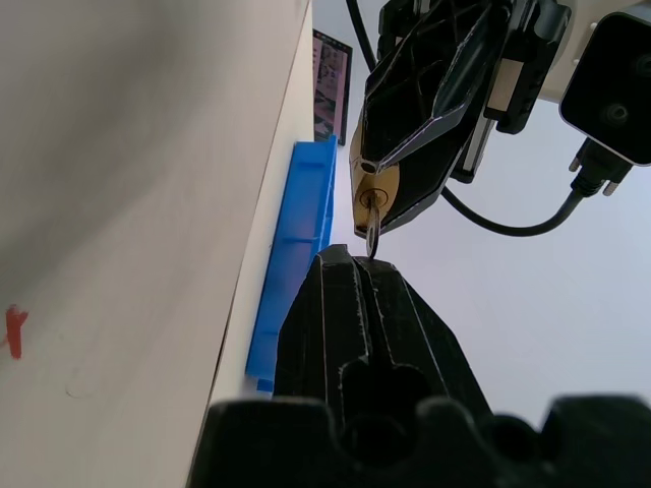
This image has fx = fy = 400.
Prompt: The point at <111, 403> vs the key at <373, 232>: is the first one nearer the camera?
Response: no

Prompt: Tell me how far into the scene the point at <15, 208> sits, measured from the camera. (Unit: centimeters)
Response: It's 11.0 cm away.

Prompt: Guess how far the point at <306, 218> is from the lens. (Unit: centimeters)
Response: 49.3 cm or so.

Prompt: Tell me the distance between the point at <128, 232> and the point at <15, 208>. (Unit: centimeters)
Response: Approximately 5.6 cm.

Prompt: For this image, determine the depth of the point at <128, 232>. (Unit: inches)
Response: That's 6.5 in.

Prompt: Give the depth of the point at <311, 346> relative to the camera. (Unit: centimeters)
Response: Around 6.2 cm.

